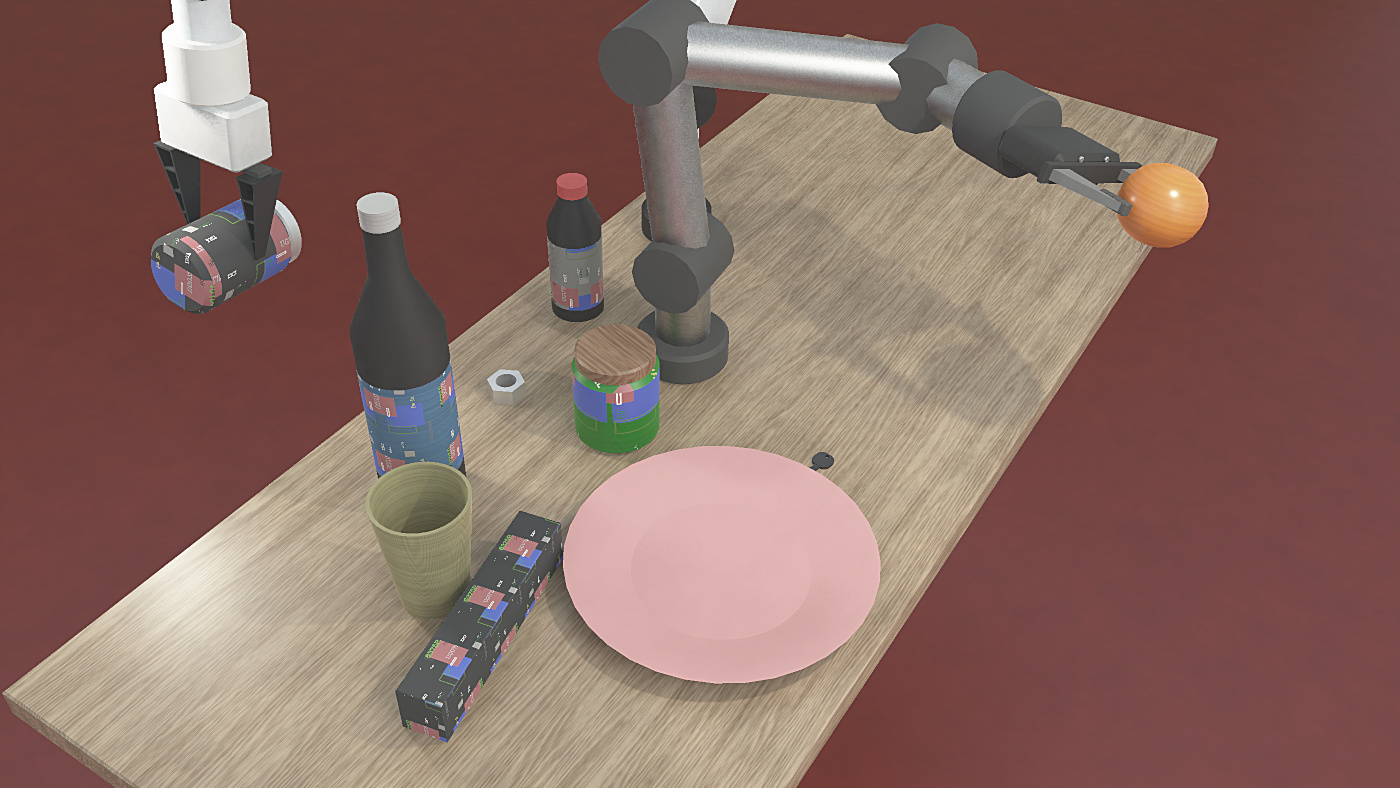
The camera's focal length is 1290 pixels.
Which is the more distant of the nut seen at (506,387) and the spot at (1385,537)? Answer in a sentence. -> Comparing how far the nut seen at (506,387) and the spot at (1385,537) are from the camera, the farther is the spot at (1385,537).
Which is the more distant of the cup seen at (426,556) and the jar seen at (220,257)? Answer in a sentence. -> Comparing how far the cup seen at (426,556) and the jar seen at (220,257) are from the camera, the farther is the jar.
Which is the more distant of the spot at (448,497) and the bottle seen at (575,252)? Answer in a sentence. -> Comparing how far the spot at (448,497) and the bottle seen at (575,252) are from the camera, the farther is the bottle seen at (575,252).
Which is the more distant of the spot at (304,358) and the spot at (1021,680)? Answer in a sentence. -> Comparing how far the spot at (304,358) and the spot at (1021,680) are from the camera, the farther is the spot at (304,358).
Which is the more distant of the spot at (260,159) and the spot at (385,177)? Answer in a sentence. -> Comparing how far the spot at (260,159) and the spot at (385,177) are from the camera, the farther is the spot at (385,177).
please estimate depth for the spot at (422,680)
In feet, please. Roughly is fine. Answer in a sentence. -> Relative to the camera, the spot at (422,680) sits at a depth of 3 feet.
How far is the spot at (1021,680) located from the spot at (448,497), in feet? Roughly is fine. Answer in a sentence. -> A straight line from the spot at (1021,680) to the spot at (448,497) would be 3 feet long.
